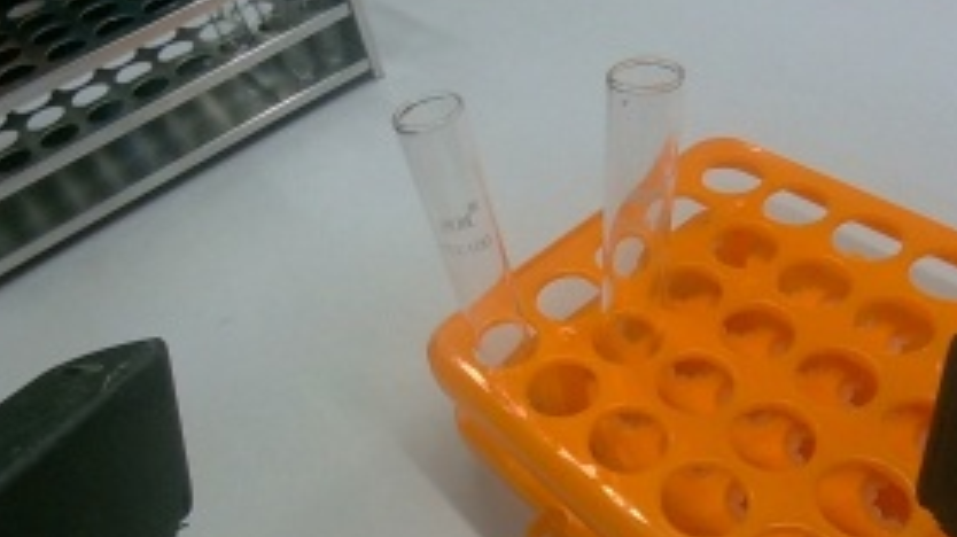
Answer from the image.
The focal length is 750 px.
Q1. What width must the gripper clear to close on the test tube located at [642, 80]? Use millimeters. Digits only.
A1. 14

Q2. Say the depth of the test tube located at [642, 80]. Use millimeters. Digits only.
A2. 144

Q3. Determine the distance from the metal rack located at [173, 49] to the test tube located at [642, 80]. Use millimeters. Digits only.
A3. 302

Q4. Compute the depth of the orange rack located at [700, 425] in camera coordinates. Use millimeters. Digits only.
A4. 170

